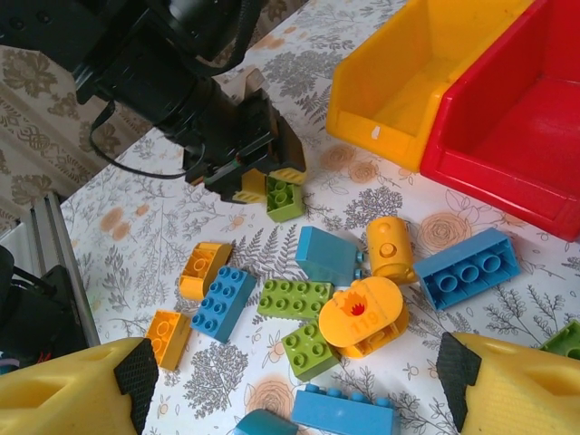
To stack the blue brick at (472,266) on top of the long green brick at (285,299), which way across the picture must the blue brick at (472,266) be moved, right or left?

left

Which way should a wrist camera swing, right or left, to re-center its view from the blue brick at (472,266) to the long green brick at (285,299)?

left

